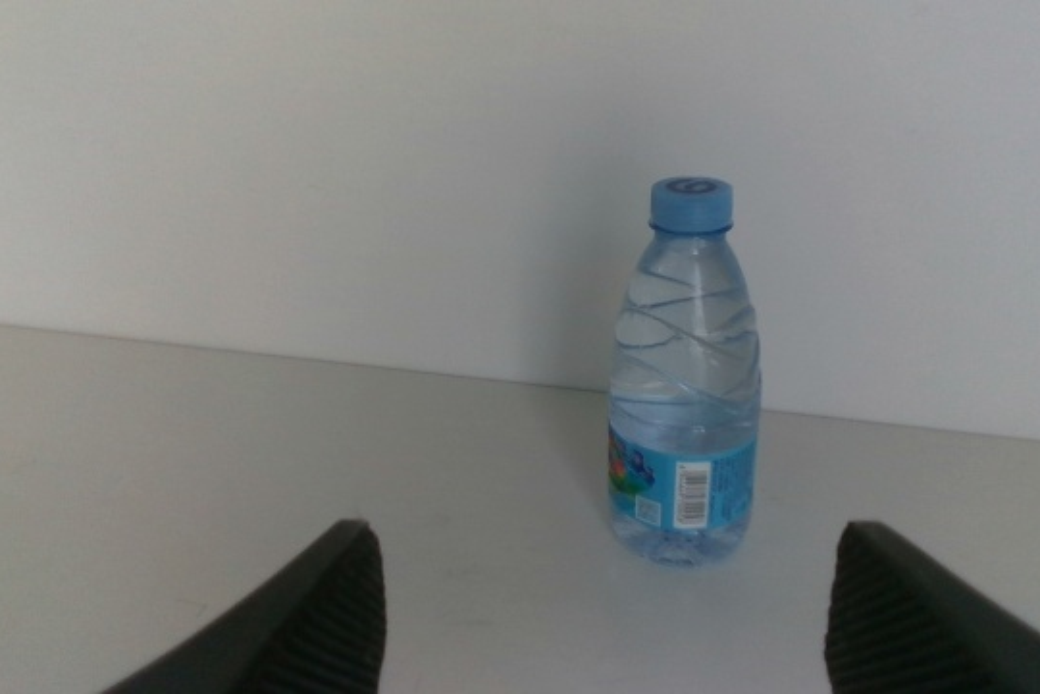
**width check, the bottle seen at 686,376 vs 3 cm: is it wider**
Yes

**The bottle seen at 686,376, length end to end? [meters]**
0.166 m

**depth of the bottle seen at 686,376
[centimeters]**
35.2 cm

